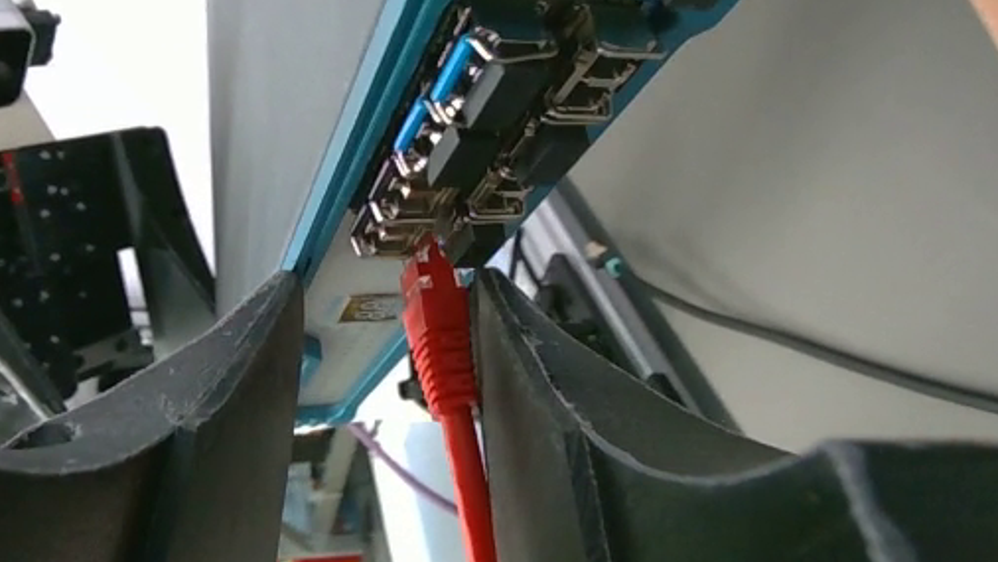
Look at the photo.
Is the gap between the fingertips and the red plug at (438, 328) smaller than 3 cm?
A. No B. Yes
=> B
